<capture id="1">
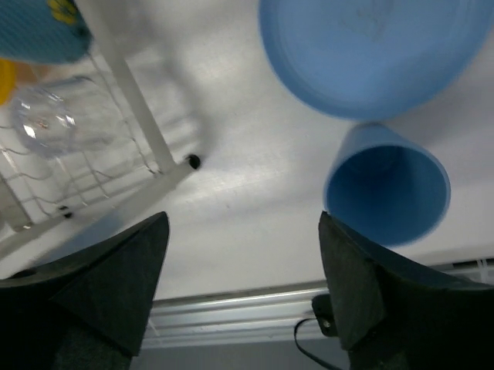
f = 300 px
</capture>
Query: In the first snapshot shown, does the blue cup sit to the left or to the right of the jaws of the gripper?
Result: right
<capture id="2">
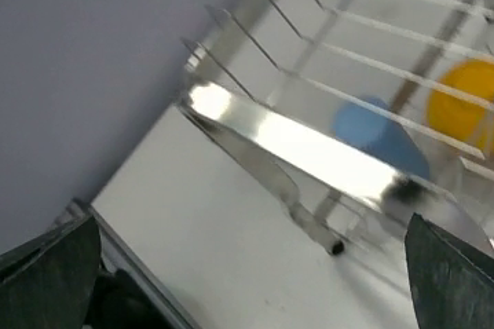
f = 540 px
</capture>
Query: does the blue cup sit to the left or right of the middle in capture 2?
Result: right
